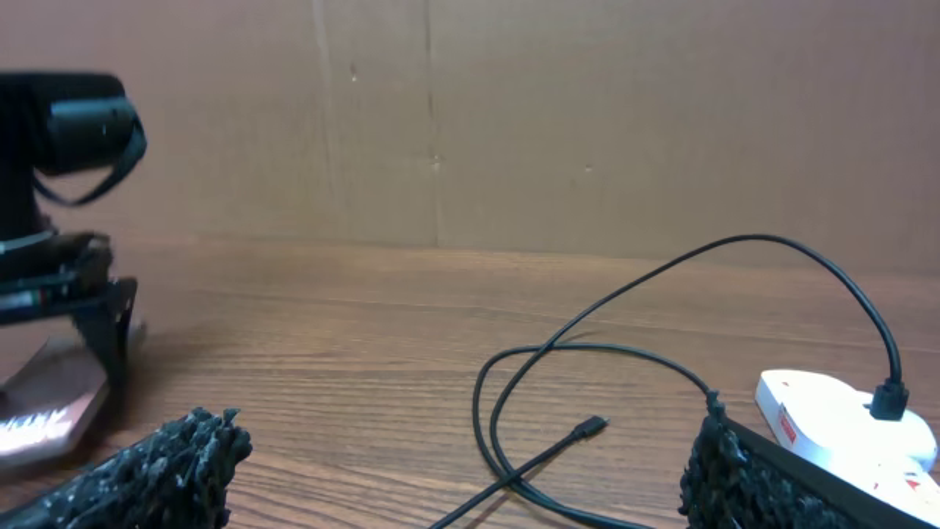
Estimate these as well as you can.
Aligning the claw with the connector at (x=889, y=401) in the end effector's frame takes 0.235 m right and 0.109 m down.
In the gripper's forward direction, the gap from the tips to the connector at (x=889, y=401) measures 0.137 m.
